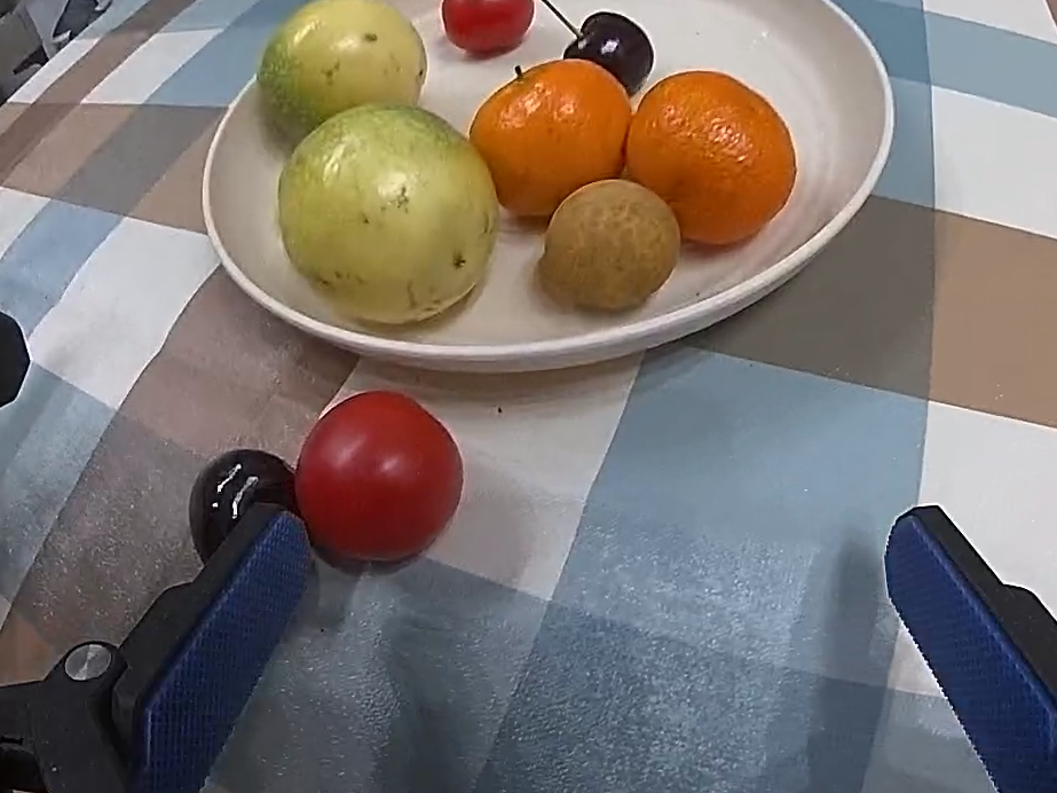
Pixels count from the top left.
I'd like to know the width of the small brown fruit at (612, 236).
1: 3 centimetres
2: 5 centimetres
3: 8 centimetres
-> 1
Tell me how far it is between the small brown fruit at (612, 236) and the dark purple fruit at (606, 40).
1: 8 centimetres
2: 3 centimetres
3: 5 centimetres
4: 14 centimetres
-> 1
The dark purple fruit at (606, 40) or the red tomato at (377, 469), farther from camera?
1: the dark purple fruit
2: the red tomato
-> 1
